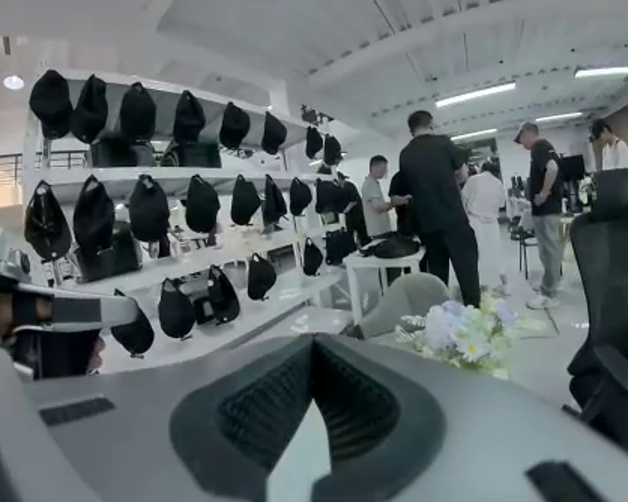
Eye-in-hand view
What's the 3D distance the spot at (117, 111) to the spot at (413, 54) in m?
approx. 3.05 m

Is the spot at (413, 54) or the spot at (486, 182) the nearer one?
the spot at (486, 182)

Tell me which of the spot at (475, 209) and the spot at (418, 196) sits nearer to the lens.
the spot at (418, 196)

